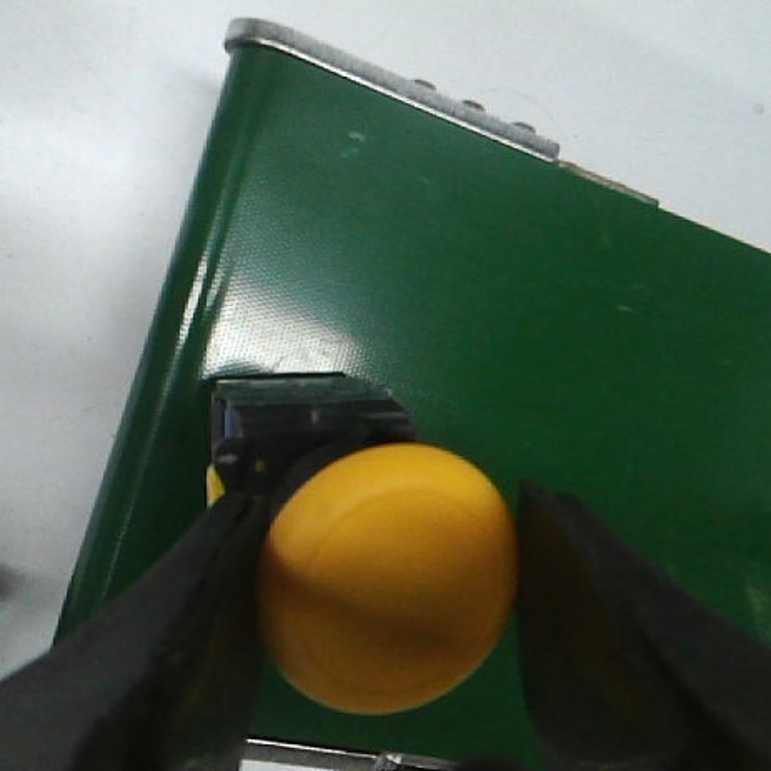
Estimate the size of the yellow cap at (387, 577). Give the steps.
True size ≈ 3.7 cm
Edge pixels: (380, 446), (396, 709)
Apparent size = √((396 − 380)² + (709 − 446)²) = 263 px
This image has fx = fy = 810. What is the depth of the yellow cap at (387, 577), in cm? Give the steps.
Distance = focal length × true size ÷ apparent size = 810 × 3.7 ÷ 263 = 11.4 cm
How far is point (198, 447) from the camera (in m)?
0.181
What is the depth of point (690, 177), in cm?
29.6
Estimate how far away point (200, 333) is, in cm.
18.0
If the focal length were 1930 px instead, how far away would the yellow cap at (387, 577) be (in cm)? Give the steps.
Distance = focal length × true size ÷ apparent size = 1930 × 3.7 ÷ 263 = 27.2 cm
